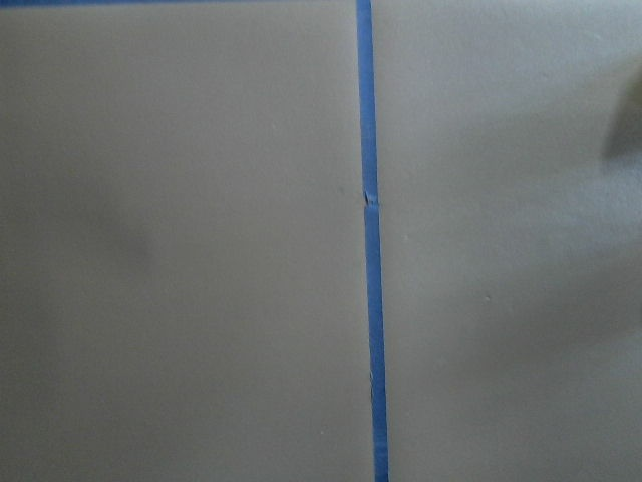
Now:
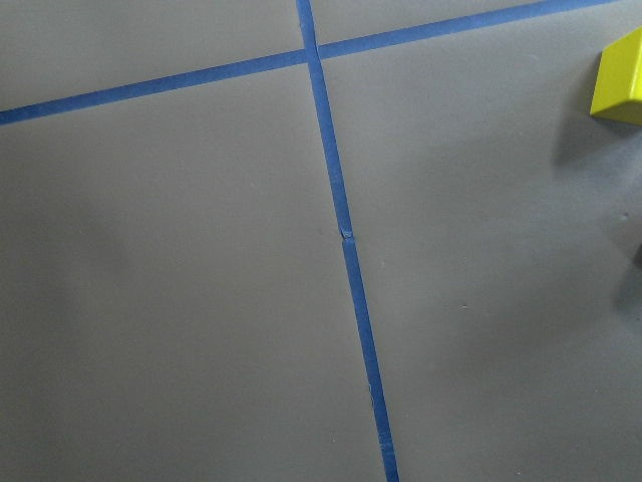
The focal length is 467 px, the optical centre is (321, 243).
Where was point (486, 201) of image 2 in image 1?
[527, 184]
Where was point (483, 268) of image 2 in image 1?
[513, 258]
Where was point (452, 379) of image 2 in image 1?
[463, 377]
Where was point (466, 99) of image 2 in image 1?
[522, 70]
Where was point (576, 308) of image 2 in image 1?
[604, 316]
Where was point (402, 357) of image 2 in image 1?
[412, 347]
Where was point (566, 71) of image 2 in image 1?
[628, 58]
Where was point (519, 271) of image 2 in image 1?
[550, 267]
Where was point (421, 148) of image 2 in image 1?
[467, 115]
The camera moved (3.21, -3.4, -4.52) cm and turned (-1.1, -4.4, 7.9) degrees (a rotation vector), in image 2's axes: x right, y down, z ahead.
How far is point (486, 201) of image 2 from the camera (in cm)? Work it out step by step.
In image 1: (527, 184)
Lens distortion: small
Without the rotation = (527, 184) rotated by (1.1, 4.4, -7.9) degrees = (561, 141)
Disparity in x = 561 - 486 = 75 px
Pixels from centre = 561 - 321 = 240 px
Depth = (focal length × move right - pixels from centre × move ahead) / disparity = (467 × 3.21 - 240 × (-4.52)) / 75 = (1499.07 - (-1084.8)) / 75 = 2583.87 / 75 = 34.5 cm
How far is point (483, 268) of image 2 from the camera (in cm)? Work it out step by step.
In image 1: (513, 258)
Lens distortion: small
Without the rotation = (513, 258) rotated by (1.1, 4.4, -7.9) degrees = (556, 219)
Disparity in x = 556 - 483 = 73 px
Pixels from centre = 556 - 321 = 235 px
Depth = (focal length × move right - pixels from centre × move ahead) / disparity = (467 × 3.21 - 235 × (-4.52)) / 73 = (1499.07 - (-1062.2)) / 73 = 2561.27 / 73 = 35.1 cm
